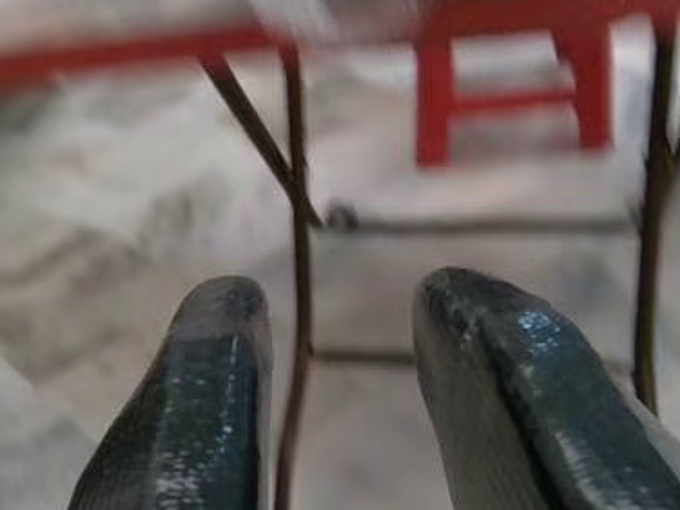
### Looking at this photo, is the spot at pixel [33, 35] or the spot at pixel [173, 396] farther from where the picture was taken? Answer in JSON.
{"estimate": "spot at pixel [33, 35]"}

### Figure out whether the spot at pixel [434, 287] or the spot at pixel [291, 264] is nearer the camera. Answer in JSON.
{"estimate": "spot at pixel [434, 287]"}

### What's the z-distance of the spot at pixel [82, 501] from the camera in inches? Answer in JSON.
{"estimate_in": 2}

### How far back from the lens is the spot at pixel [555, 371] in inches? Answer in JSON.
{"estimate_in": 3}

